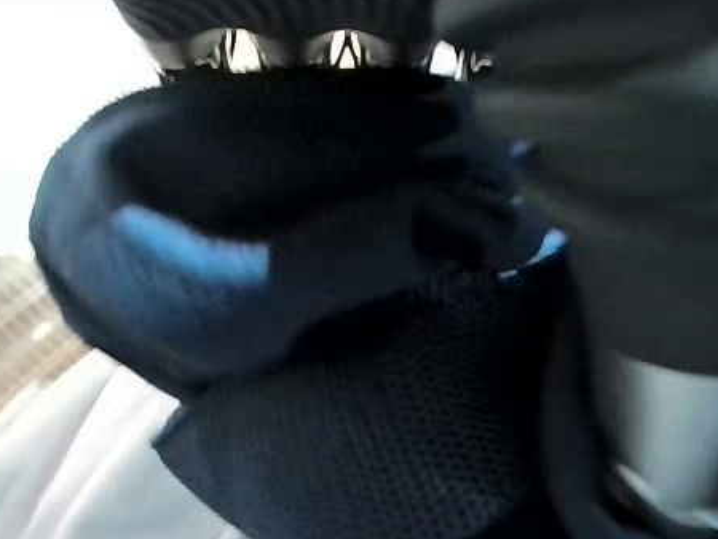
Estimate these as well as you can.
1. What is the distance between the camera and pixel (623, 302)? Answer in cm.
Relative to the camera, pixel (623, 302) sits at a depth of 6 centimeters.
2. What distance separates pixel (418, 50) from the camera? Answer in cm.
In camera coordinates, pixel (418, 50) has a depth of 8 centimeters.
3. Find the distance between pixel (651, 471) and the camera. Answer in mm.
In this image, the depth of pixel (651, 471) is roughly 70 millimeters.
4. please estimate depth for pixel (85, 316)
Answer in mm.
Pixel (85, 316) sits 76 millimeters from the camera.
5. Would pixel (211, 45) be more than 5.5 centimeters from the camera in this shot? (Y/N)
Y
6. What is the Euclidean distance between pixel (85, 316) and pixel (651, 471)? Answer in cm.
A straight line from pixel (85, 316) to pixel (651, 471) would be 9 centimeters long.
